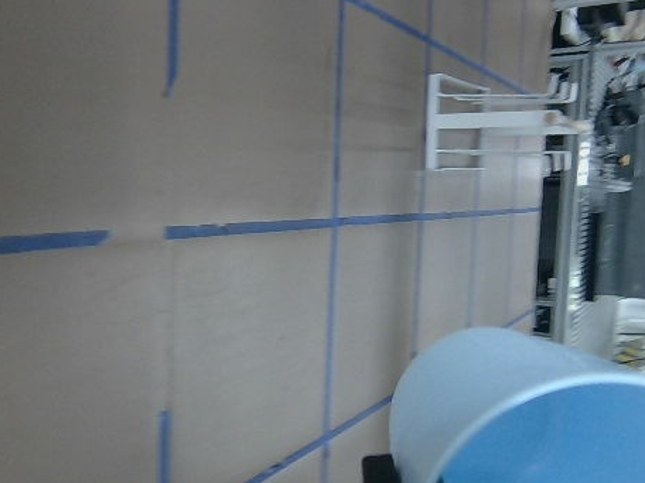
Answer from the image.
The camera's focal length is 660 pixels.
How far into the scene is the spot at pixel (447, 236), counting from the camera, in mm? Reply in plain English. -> The camera depth at the spot at pixel (447, 236) is 1014 mm.
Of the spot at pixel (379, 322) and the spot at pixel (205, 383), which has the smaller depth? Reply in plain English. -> Of the spot at pixel (379, 322) and the spot at pixel (205, 383), the one in front from the camera's view is the spot at pixel (205, 383).
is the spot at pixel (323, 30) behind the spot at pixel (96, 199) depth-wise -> yep
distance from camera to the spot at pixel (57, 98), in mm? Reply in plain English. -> The distance from the camera to the spot at pixel (57, 98) is 413 mm.
